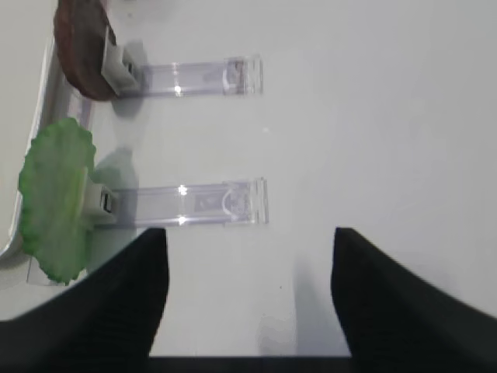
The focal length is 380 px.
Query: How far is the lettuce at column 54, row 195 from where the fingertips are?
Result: 18.9 cm, roughly.
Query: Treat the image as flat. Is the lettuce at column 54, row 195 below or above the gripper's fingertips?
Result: The lettuce at column 54, row 195 appears above the gripper's fingertips in the image.
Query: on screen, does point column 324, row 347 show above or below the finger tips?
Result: Point column 324, row 347 appears below the finger tips in the frame.
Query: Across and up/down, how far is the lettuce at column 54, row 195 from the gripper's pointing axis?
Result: It's 13.1 cm to the left and 4.0 cm down in the gripper's frame.
